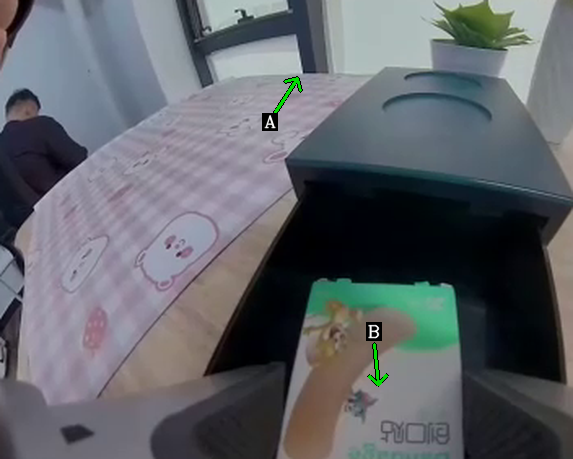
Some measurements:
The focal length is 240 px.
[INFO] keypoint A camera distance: 59.8 centimetres
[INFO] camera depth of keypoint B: 8.1 centimetres
